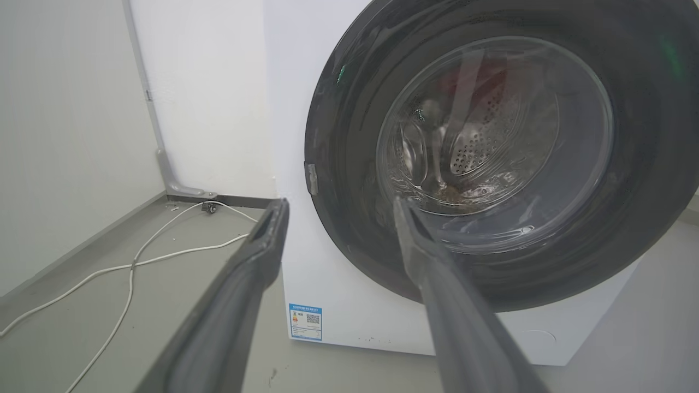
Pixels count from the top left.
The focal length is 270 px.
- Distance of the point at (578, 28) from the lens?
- 10.7 in, roughly.
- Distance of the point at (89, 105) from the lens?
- 30.1 in, roughly.
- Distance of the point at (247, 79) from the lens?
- 35.8 in, roughly.
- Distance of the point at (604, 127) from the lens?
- 12.6 in, roughly.
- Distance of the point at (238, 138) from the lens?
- 40.7 in, roughly.
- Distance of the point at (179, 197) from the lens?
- 46.9 in, roughly.
